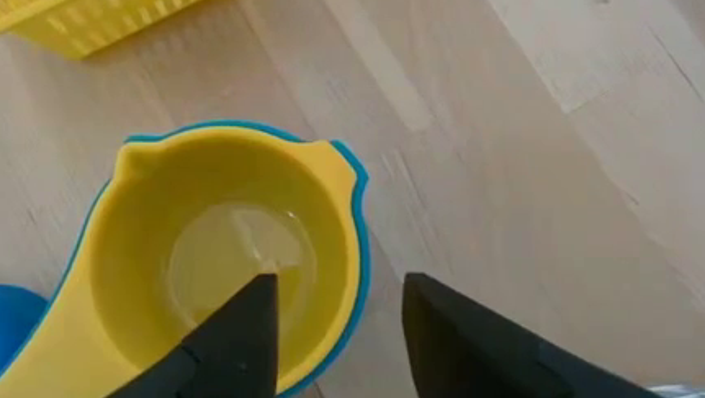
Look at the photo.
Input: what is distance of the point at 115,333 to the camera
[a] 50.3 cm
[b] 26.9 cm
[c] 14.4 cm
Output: [c] 14.4 cm
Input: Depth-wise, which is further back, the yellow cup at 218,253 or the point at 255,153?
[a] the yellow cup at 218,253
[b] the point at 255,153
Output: [a] the yellow cup at 218,253
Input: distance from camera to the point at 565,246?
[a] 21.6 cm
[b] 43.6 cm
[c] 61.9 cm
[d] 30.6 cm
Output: [a] 21.6 cm
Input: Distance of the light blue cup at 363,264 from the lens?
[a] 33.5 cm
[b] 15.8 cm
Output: [b] 15.8 cm
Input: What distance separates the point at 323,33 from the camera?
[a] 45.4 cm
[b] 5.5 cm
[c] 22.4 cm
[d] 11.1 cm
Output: [c] 22.4 cm
